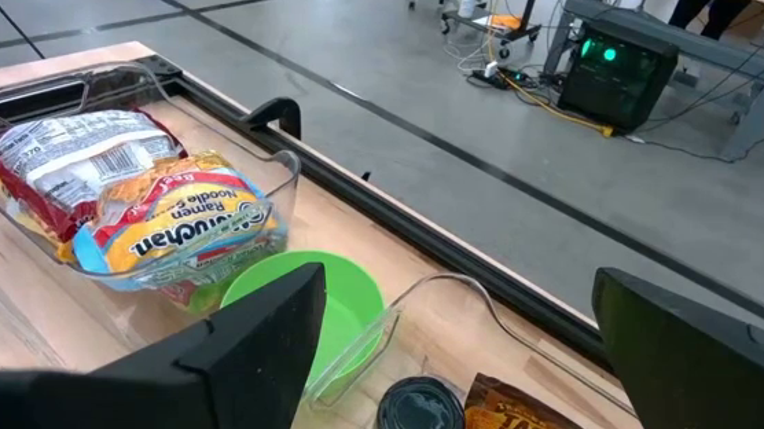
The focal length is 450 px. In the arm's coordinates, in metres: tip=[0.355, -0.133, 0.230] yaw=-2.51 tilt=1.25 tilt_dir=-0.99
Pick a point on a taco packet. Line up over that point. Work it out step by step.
Taco packet: at (524, 428)
Spot straight below the gripper: below the image
Offset right in the image ≈ 0.071 m
Offset up in the image ≈ 0.042 m
Image right, in the arm's axes = (cos(yaw), sin(yaw)) = (cos(-2.51), sin(-2.51)) = (-0.807, -0.590)
Image up, in the arm's axes = (-sin(yaw), cos(yaw)) = (0.590, -0.807)
Move = offset right × image right + offset up × image up = 0.071 × (-0.807, -0.590) + 0.042 × (0.590, -0.807) = (-0.033, -0.076) m
New position = tip + move = (0.355, -0.133) + (-0.033, -0.076) = (0.322, -0.209) m
Length of the move = √((-0.033)² + (-0.076)²) = 0.083 m
Lined up to begin with (within 0.02 m)? 0.083 ≥ 0.02, so no
